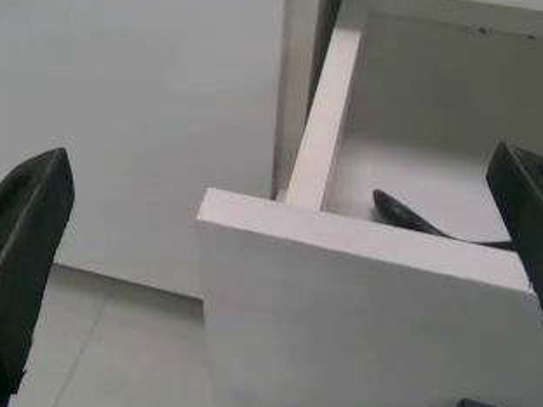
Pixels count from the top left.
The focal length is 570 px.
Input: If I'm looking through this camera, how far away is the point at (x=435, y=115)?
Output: Approximately 53.6 cm.
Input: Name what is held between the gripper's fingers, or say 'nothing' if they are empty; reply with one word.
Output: nothing
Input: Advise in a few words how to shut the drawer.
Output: push its front panel gently inward
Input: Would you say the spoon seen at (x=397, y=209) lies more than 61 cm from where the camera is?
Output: No.
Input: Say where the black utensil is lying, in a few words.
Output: inside the open white drawer
